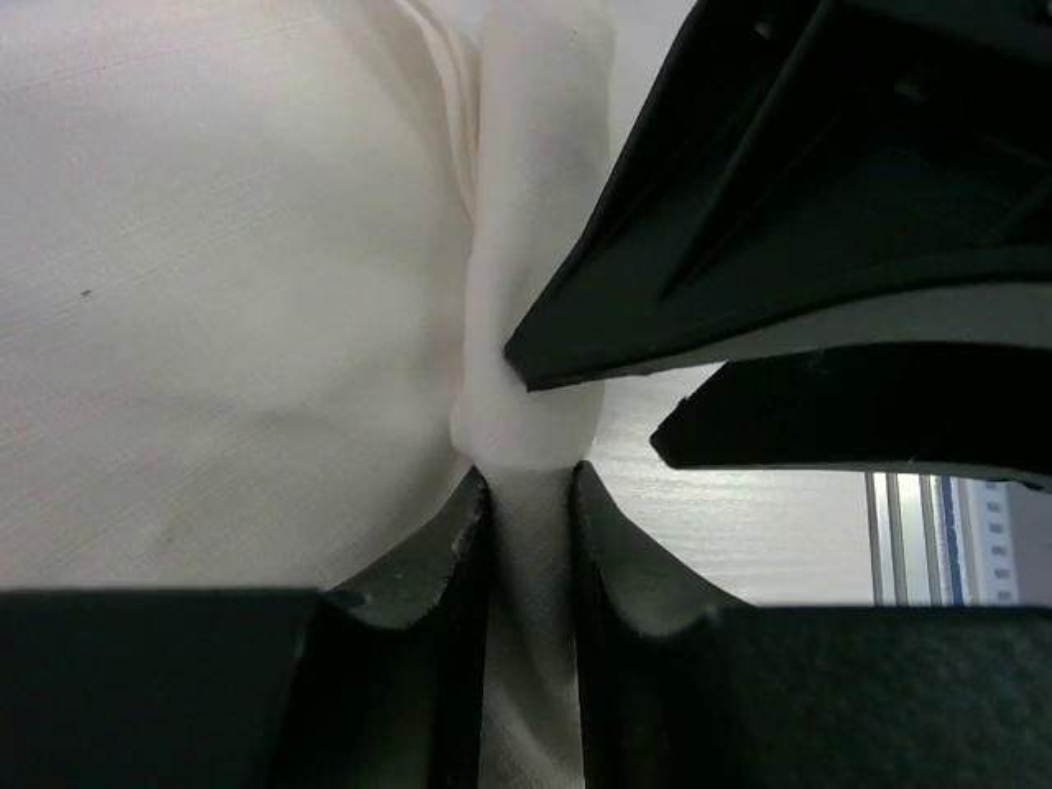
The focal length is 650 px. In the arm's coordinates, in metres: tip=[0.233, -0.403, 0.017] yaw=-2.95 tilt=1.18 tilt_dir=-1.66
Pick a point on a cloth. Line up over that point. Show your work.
Cloth: pixel (286, 217)
Going straight down, the gripper lands at: (527, 477)
Error right in the image ≈ -0.056 m
Error up in the image ≈ 0.055 m
Image right, in the arm's axes = (cos(yaw), sin(yaw)) = (cos(-2.95), sin(-2.95)) = (-0.982, -0.190)
Image up, in the arm's axes = (-sin(yaw), cos(yaw)) = (0.190, -0.982)
Move = error right * image right + error up * image up = -0.056 * (-0.982, -0.190) + 0.055 * (0.190, -0.982) = (0.065, -0.043) m
Goal = tip + move = (0.233, -0.403) + (0.065, -0.043) = (0.298, -0.446) m
Length of the move = sqrt(0.065^2 + (-0.043)^2) = 0.078 m
Lined up already (within 0.02 m)? 0.078 >= 0.02, so no
